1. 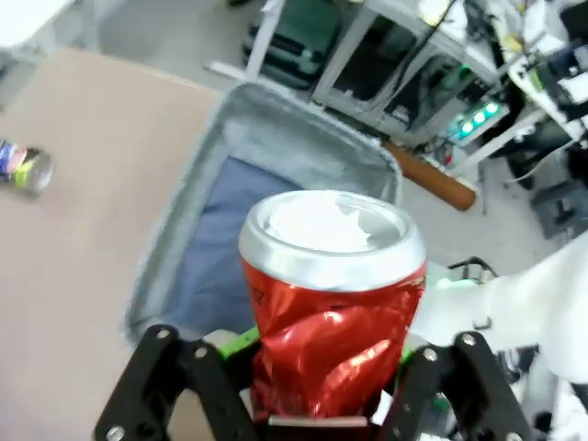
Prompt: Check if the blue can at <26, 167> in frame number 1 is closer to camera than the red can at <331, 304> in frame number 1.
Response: no

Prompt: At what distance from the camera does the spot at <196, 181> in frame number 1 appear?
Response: 12.1 inches

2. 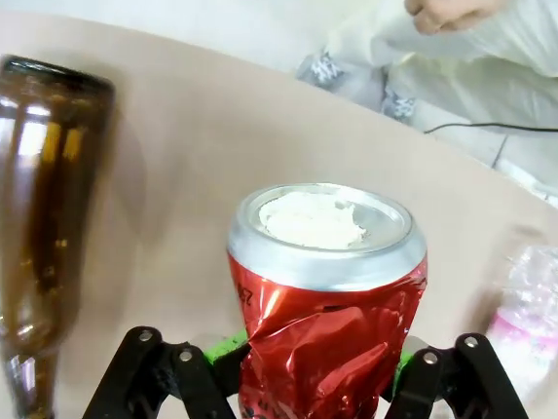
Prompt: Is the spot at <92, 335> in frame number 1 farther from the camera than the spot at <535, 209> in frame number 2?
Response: yes

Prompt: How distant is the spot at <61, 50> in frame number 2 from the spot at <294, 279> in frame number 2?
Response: 5.9 inches

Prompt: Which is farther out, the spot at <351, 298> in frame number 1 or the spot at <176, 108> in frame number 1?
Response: the spot at <176, 108> in frame number 1

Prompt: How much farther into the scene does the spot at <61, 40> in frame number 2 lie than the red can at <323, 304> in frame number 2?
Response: 1.6 inches

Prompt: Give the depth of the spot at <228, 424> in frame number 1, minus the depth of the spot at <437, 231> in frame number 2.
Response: -4.3 inches

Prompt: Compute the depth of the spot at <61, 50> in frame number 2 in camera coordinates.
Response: 5.3 inches

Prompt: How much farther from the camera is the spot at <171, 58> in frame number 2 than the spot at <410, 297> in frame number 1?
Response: 1.8 inches

